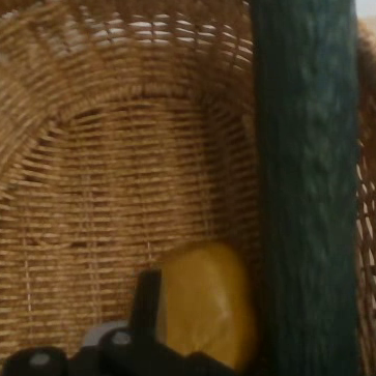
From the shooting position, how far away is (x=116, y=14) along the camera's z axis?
30.1 cm

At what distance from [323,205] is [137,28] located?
139 millimetres

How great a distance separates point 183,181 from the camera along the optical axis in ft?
1.026

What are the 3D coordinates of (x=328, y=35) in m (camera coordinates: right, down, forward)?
(0.049, -0.054, 0.221)

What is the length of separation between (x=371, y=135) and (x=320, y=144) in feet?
0.179

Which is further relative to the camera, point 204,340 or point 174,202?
point 174,202

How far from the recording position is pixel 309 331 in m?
0.232

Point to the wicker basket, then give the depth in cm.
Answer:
(61, 199), 31.8 cm

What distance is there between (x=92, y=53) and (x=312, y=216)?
0.492 feet

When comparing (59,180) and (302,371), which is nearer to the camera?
(302,371)

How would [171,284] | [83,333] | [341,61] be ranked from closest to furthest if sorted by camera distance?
[341,61] → [171,284] → [83,333]

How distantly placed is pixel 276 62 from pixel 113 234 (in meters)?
0.131

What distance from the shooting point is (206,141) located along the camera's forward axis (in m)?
0.315

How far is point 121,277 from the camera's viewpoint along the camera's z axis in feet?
1.009

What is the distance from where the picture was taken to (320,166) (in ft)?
0.739

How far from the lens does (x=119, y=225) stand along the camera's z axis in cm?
31.3

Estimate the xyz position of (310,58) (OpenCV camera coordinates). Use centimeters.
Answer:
(4.3, -4.6, 22.1)

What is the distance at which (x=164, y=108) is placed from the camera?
0.321 m

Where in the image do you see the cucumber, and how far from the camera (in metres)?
(305, 148), 0.225 metres
